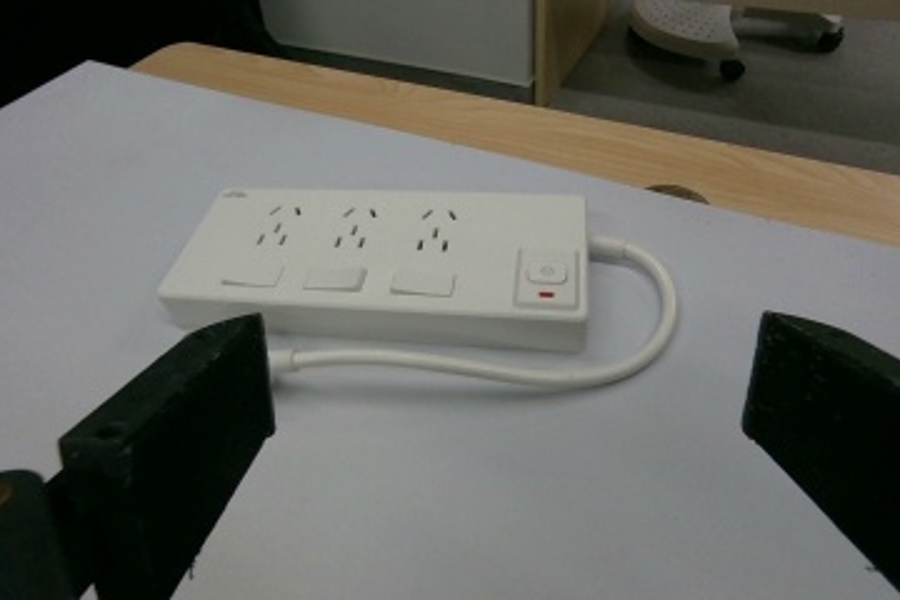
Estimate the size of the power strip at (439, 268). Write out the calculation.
Physical span: about 20.9 cm
Endpoints: (179, 260), (586, 273)
Span in pixels = sqrt((586 - 179)^2 + (273 - 260)^2) = 407 px
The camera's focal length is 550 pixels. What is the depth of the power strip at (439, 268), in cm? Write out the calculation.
Depth = focal length * physical span / span in pixels = 550 * 20.9 / 407 = 28.2 cm
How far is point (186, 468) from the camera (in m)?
0.069
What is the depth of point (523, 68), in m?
1.427
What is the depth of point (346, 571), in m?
0.201
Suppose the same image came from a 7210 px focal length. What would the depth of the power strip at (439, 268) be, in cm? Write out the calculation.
Depth = focal length * physical span / span in pixels = 7210 * 20.9 / 407 = 370.2 cm
